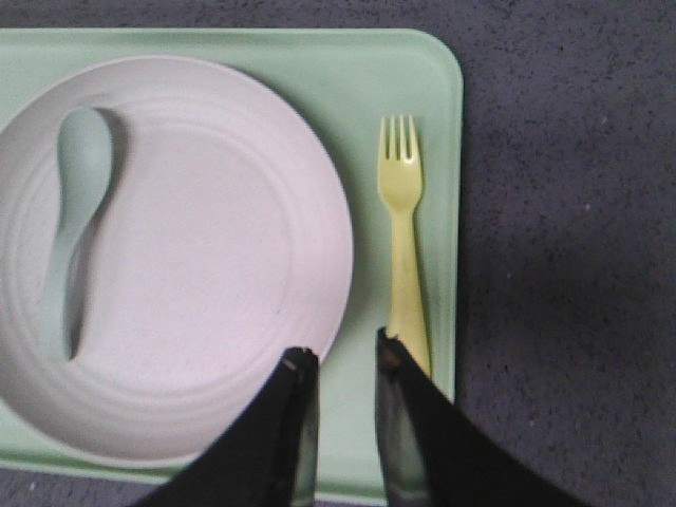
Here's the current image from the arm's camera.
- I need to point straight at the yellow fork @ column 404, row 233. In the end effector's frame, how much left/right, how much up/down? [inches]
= 1.4 to the right, 1.1 down
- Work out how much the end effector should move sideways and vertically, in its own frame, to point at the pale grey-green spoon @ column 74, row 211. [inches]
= 6.1 to the left, 0.8 down
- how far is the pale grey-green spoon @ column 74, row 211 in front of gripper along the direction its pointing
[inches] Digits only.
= 7.6
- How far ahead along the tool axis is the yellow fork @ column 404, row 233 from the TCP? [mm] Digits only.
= 175
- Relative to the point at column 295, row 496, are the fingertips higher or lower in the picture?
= higher
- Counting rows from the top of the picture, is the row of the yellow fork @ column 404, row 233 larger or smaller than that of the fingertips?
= smaller
